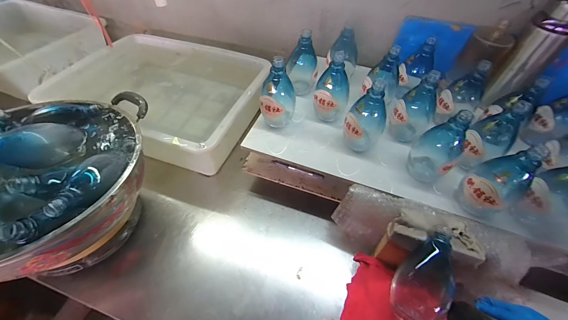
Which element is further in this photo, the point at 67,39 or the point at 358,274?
the point at 67,39

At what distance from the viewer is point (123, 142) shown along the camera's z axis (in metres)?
0.428

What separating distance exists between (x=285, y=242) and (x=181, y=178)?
30.5cm

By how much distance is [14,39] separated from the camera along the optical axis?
100.9cm

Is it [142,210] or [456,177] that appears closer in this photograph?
[456,177]

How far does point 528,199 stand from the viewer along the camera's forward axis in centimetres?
40.7

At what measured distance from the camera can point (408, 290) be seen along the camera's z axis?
0.370 metres

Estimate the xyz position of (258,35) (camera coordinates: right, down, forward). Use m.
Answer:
(-0.076, -0.372, 0.739)

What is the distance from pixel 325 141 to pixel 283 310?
13.67 inches

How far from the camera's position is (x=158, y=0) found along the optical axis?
44.3cm

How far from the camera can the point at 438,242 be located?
36.4 centimetres

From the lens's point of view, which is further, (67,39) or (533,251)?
(67,39)

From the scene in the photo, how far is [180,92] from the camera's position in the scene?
0.717 metres

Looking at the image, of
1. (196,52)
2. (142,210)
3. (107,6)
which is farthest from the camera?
(107,6)

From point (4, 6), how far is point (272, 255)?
4.524ft

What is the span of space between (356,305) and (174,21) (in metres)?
0.939

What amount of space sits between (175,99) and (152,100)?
0.067 meters

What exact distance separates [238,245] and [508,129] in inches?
21.14

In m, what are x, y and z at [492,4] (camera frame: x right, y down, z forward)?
(0.440, -0.330, 0.523)

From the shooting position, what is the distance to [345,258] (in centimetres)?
50.1

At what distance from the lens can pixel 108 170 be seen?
0.378 meters

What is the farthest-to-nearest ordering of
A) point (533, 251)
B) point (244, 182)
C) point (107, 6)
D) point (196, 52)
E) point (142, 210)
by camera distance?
point (107, 6)
point (196, 52)
point (244, 182)
point (142, 210)
point (533, 251)

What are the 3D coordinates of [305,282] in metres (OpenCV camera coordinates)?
(0.039, 0.228, 0.460)
